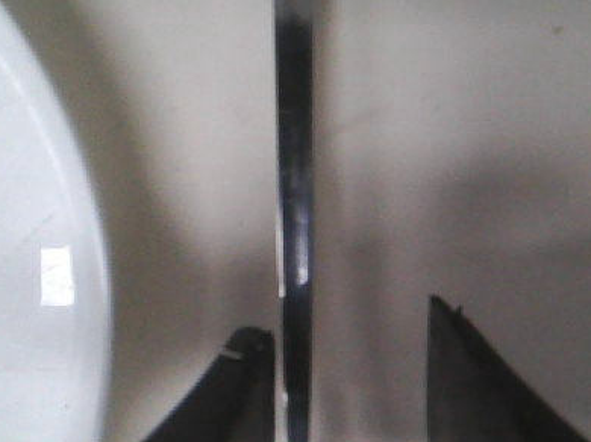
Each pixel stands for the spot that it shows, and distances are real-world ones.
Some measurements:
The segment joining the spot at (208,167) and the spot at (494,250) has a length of 6 cm.
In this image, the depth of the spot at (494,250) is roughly 14 cm.
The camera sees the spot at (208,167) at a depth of 15 cm.
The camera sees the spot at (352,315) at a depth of 15 cm.
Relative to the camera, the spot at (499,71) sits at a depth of 13 cm.
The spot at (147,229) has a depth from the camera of 15 cm.
